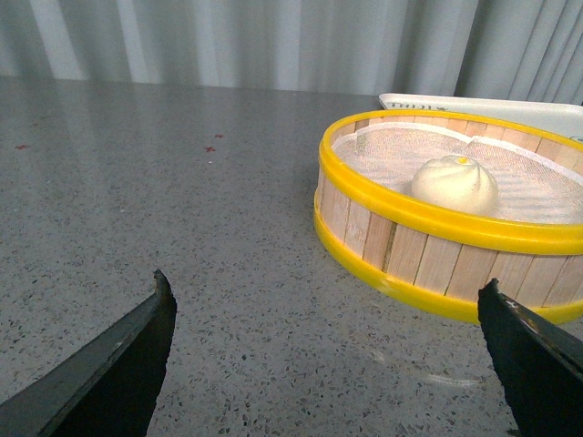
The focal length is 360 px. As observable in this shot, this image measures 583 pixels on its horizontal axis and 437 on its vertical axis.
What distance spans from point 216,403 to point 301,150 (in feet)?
1.067

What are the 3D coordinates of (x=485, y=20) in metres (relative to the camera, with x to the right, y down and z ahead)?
(0.350, -0.366, 0.648)

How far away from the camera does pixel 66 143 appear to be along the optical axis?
42.4 centimetres

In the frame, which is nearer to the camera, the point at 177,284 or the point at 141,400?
the point at 141,400

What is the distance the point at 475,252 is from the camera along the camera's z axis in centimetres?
18.8

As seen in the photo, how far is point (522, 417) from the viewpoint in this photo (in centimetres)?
8.4

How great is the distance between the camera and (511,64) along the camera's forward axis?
0.661m

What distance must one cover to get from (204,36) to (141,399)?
2.335 ft

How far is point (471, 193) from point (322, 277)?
0.114 metres

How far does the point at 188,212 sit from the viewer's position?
30.2cm

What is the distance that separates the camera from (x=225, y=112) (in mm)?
568

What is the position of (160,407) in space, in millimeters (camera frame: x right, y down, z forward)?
(-57, 81, 159)

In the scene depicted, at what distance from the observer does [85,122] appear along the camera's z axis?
19.42 inches

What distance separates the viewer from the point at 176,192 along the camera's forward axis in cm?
33.1

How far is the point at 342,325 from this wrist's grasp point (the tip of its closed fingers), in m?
0.111

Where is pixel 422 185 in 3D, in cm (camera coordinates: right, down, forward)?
(9.5, -2.8, 26.2)

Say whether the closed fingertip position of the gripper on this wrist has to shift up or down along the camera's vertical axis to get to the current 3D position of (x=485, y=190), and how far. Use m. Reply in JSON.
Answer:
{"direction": "up", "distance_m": 0.044}

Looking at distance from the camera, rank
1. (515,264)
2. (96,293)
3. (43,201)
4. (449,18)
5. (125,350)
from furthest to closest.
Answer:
1. (449,18)
2. (43,201)
3. (96,293)
4. (515,264)
5. (125,350)

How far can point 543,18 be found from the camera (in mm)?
617

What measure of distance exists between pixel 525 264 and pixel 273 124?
1.315 ft

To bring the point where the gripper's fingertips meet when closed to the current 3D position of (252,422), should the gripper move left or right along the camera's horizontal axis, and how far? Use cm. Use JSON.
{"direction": "left", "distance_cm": 2.5}

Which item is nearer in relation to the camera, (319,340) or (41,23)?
(319,340)

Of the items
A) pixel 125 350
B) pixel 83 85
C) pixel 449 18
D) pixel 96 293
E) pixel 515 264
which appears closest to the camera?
pixel 125 350

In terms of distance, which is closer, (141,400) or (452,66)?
(141,400)

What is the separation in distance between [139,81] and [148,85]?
27 mm

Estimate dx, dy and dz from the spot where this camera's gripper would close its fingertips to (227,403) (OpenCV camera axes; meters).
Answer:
(-0.038, 0.059, 0.060)

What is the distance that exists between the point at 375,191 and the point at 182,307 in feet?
0.427
